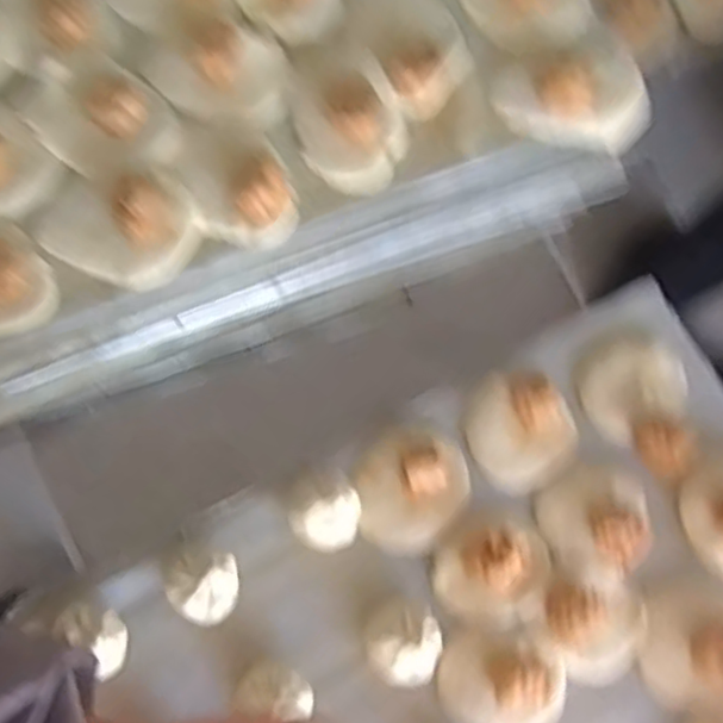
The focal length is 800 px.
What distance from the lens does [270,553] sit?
60.1 centimetres

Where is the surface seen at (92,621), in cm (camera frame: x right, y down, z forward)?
(-18.9, 18.3, 53.0)

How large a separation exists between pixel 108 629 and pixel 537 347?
1.344ft

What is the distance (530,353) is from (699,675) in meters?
0.280

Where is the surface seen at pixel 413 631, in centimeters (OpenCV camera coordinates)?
(3.7, 19.4, 56.3)

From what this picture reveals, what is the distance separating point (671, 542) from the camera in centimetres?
65.9

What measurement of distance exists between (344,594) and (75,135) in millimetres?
393

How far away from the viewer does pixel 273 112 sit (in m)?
0.614

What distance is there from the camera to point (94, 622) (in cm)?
52.8

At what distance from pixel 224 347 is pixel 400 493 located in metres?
0.191

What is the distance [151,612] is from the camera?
582mm

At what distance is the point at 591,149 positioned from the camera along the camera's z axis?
0.686 m

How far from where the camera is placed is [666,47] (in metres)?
1.012

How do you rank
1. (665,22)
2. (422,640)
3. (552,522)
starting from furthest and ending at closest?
(665,22)
(552,522)
(422,640)

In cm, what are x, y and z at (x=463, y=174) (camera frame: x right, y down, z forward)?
(7.6, -14.1, 65.2)

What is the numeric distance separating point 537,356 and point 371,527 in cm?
20.3

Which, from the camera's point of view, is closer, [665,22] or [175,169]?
[175,169]

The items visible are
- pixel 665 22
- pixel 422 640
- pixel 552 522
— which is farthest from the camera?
pixel 665 22

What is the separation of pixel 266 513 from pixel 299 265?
0.632ft

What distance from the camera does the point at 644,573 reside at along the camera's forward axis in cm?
65.7

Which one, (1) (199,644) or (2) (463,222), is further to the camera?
(2) (463,222)

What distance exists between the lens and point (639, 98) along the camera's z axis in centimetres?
67.5
